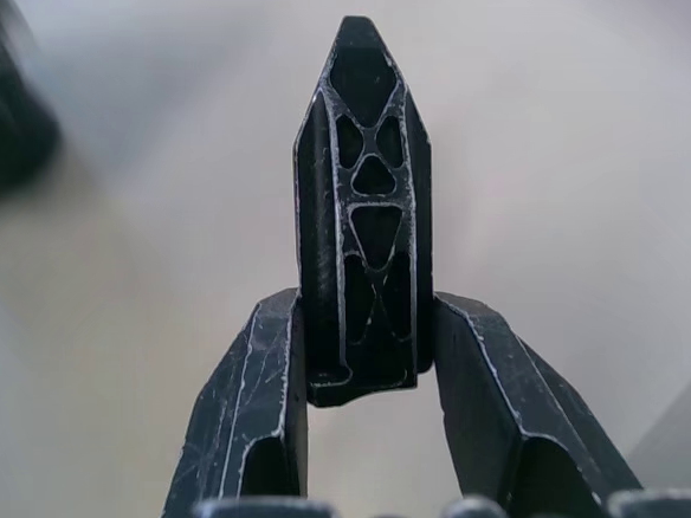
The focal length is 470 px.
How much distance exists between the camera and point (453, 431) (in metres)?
0.078

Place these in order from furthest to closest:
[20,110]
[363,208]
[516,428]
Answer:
1. [20,110]
2. [363,208]
3. [516,428]

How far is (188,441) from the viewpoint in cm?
6.1

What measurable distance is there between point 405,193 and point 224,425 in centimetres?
5.0

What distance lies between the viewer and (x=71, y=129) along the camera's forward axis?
16.1 centimetres

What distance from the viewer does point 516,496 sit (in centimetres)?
6.3

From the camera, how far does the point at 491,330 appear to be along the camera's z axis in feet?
0.243

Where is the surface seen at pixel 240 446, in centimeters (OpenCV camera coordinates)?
(-1.3, 2.3, 5.8)

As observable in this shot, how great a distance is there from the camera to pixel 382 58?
3.49 inches

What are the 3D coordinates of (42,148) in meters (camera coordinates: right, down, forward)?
(-0.106, -0.039, 0.158)

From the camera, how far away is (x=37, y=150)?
158mm

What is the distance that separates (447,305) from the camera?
0.083 metres

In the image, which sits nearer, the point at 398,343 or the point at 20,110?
the point at 398,343

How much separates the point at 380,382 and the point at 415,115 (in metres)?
0.051

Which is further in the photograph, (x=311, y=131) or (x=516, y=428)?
(x=311, y=131)

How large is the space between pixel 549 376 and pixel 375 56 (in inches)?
2.52

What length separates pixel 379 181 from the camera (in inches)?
3.34

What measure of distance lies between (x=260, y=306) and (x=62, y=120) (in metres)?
0.131

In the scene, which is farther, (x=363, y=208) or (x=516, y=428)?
(x=363, y=208)

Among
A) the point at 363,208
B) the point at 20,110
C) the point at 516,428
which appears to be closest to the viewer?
the point at 516,428

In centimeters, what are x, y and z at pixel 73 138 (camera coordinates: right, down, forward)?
(-9.5, -4.2, 16.0)

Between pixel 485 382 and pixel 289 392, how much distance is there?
0.092 feet

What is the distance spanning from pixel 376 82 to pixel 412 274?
3.7 centimetres
